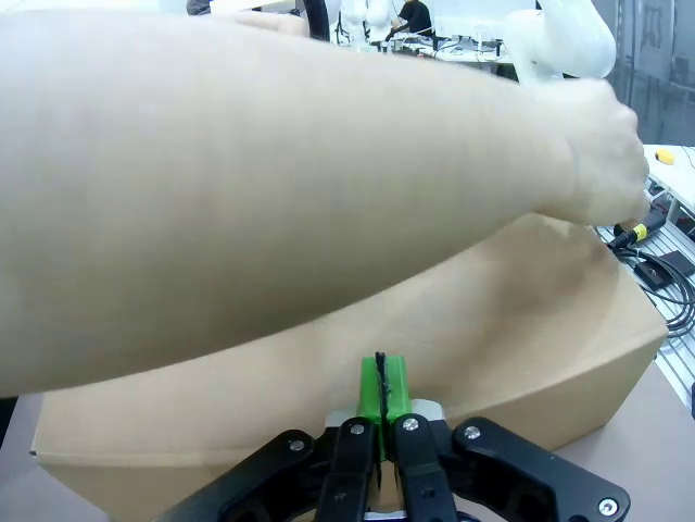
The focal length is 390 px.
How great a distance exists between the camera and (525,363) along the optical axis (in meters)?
0.17

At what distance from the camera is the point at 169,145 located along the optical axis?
6.7 cm

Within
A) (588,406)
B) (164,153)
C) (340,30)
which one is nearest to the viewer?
(164,153)

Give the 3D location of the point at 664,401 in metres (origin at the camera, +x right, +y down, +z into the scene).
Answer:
(0.262, 0.111, 0.232)

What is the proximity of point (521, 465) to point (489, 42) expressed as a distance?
238.5 centimetres

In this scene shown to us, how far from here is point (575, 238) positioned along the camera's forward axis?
0.788 ft

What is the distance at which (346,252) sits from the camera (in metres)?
0.10

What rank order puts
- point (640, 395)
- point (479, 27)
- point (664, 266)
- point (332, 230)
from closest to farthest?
point (332, 230)
point (640, 395)
point (664, 266)
point (479, 27)

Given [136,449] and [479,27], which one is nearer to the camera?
[136,449]

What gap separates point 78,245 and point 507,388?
0.17m

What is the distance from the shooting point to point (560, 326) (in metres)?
0.18

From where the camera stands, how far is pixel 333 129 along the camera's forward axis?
3.43 inches

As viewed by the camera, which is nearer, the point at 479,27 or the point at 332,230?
the point at 332,230

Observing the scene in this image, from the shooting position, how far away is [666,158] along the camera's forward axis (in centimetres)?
77.7

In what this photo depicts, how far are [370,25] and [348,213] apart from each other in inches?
95.06

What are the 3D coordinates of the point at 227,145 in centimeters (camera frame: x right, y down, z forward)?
(-2.3, -2.4, 7.3)

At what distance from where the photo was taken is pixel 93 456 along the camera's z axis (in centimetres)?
13.9

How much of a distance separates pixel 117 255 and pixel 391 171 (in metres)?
0.07

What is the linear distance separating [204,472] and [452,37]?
2383 mm

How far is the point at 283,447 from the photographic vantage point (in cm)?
9.5

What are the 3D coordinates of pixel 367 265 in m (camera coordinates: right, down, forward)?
(0.006, 0.000, 0.106)

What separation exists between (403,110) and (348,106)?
0.02 meters

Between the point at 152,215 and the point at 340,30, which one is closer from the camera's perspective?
the point at 152,215
